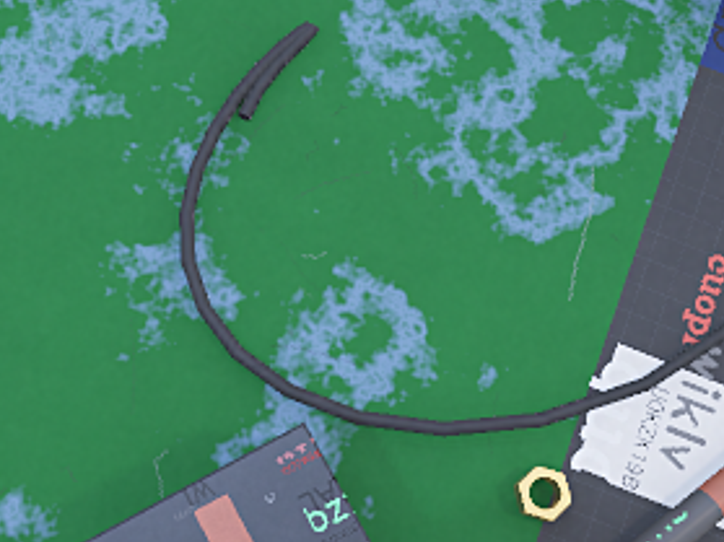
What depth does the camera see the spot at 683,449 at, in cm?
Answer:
30.7 centimeters from the camera.
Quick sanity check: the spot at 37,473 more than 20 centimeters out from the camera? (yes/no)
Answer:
Yes.
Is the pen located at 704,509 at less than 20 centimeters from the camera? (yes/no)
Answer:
No.
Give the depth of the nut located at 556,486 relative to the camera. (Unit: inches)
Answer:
11.7 inches or so.
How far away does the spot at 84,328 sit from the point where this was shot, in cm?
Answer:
I'd say 30.0 centimeters.
